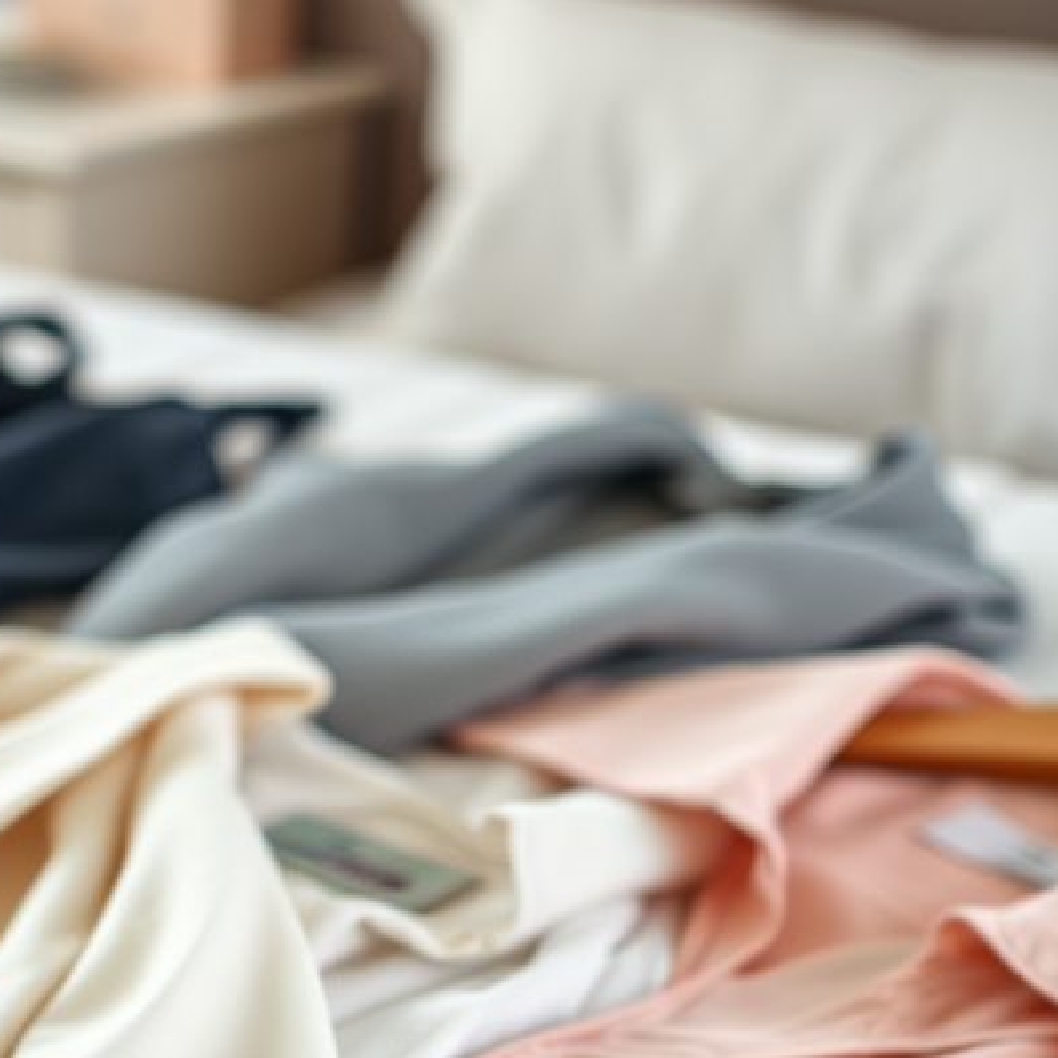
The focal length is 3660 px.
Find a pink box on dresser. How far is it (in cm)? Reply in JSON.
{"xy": [161, 19], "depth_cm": 250.7}
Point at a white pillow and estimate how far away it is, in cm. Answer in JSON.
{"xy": [864, 219], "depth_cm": 206.1}
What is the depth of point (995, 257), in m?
2.019
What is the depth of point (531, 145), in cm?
217.6
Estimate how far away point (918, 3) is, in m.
2.273
